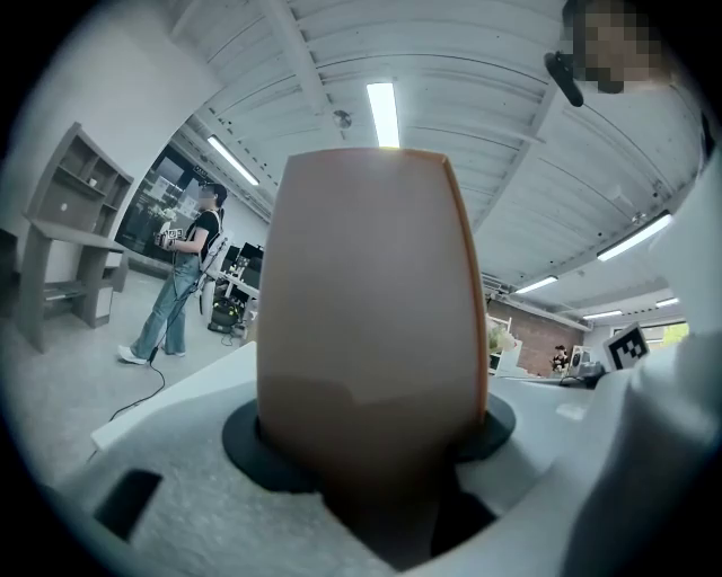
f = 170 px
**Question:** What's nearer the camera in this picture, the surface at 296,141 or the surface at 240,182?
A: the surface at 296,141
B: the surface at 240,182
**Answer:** A: the surface at 296,141

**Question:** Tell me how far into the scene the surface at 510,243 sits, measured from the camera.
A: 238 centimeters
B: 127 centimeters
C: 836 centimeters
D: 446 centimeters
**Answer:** A: 238 centimeters

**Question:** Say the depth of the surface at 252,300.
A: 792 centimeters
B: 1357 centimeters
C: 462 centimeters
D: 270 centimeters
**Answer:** D: 270 centimeters

